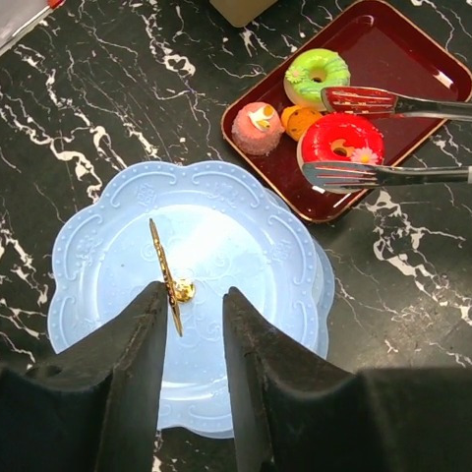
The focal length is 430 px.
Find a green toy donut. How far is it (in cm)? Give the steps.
Location: (319, 69)
Edge pixels: (293, 102), (338, 54)
Size in pixels = √((338 - 293)² + (102 - 54)²) = 66 px
Physical size ≈ 6.8 cm
Depth = focal length · physical size / size in pixels = 430 · 6.8 / 66 = 44.3 cm
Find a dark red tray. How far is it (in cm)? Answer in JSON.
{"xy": [399, 63], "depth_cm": 47.5}
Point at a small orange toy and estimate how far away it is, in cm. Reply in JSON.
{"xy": [298, 117], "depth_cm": 44.9}
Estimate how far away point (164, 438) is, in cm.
43.0
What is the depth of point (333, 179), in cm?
31.8
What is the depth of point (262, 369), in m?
0.076
